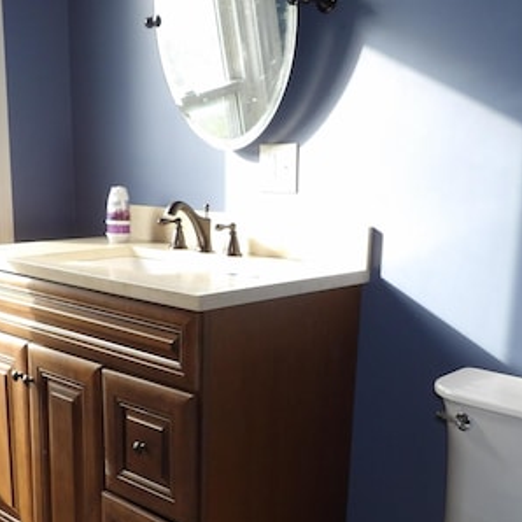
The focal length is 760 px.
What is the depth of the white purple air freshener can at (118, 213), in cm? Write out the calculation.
Edge pixels: (118, 185), (118, 242)
Physical size ≈ 16.7 cm
Size in the image = 242 - 185 = 57 px
Distance = focal length · physical size / size in the image = 760 · 16.7 / 57 = 222.7 cm
